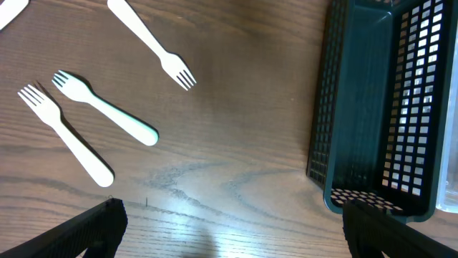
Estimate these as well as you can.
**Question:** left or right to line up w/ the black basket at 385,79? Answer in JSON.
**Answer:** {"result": "right"}

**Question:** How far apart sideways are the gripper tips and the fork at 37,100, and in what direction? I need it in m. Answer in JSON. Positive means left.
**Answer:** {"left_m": 0.253}

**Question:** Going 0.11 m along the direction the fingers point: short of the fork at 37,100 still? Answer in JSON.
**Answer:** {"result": true}

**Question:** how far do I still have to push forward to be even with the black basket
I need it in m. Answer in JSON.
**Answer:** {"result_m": 0.266}

